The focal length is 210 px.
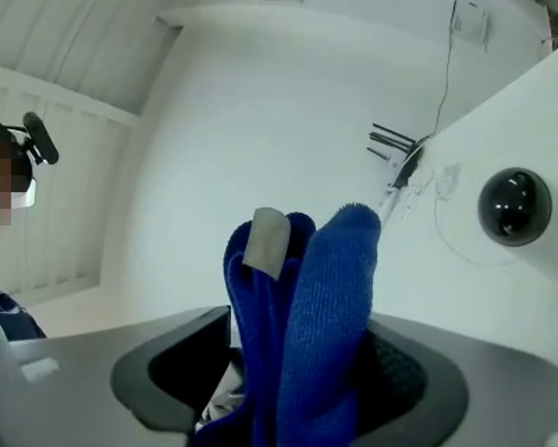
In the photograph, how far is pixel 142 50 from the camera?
4.141 feet

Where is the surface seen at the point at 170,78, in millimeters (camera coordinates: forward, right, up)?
(1317, -849, 1095)

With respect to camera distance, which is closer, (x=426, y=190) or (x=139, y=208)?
(x=426, y=190)

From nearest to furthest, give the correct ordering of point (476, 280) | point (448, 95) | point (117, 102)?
point (476, 280)
point (448, 95)
point (117, 102)

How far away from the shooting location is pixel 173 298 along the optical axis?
58.42 inches

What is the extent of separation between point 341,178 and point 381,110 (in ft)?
1.408

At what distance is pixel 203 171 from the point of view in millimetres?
1289

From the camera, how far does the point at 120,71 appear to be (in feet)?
4.013

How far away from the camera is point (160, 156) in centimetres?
139.3

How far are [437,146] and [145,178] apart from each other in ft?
5.879

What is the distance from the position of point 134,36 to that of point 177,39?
361 millimetres

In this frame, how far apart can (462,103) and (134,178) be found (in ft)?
7.140

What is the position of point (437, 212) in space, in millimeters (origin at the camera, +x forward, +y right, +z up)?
(424, 375, 22)

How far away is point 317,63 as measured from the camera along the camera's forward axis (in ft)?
3.298

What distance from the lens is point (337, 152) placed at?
104.3 cm

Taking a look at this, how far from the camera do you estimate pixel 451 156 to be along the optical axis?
437 millimetres

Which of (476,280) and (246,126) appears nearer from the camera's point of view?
(476,280)

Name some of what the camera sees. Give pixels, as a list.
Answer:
- folded cloth (308,347)
